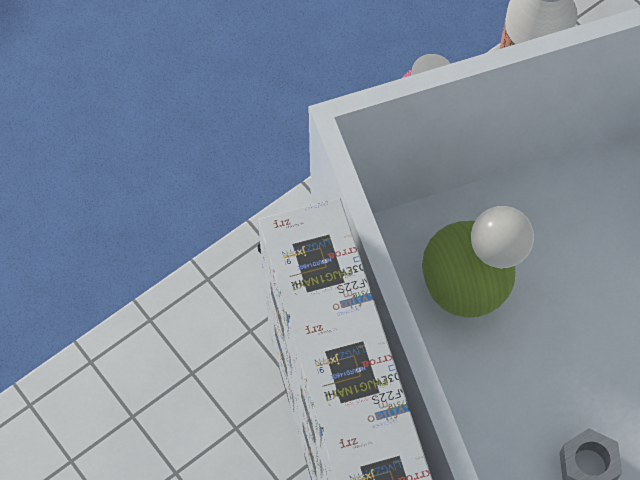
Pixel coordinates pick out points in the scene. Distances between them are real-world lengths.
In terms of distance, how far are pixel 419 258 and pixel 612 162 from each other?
0.572 ft

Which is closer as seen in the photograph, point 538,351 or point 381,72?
point 538,351

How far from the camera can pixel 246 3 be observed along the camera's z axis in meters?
2.22

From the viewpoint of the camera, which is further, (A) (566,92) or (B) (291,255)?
(A) (566,92)

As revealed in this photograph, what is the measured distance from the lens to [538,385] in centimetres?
104.3

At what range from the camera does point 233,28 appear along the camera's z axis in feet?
7.21

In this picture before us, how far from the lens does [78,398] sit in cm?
104.5

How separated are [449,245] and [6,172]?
3.979ft

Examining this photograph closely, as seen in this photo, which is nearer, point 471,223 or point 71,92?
point 471,223

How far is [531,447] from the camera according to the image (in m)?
1.02

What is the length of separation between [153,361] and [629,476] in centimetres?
35.4

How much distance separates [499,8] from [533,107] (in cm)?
121.1

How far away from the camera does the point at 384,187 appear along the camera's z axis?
42.05 inches

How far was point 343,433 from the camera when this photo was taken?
82.2cm

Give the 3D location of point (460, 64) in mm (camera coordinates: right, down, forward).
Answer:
(95, -118, 964)

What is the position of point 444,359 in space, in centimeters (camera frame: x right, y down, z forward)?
(9.2, 8.8, 105.2)

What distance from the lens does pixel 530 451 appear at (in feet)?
3.35
